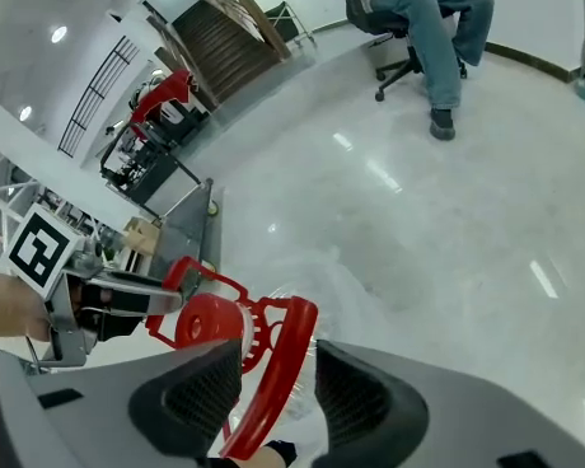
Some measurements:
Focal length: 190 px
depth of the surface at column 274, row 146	1.40 m
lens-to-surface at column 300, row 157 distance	1.15 m
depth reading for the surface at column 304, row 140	1.23 m
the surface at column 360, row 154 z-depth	0.89 m
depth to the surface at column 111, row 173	4.44 m
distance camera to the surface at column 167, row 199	1.70 m
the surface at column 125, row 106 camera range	4.87 m
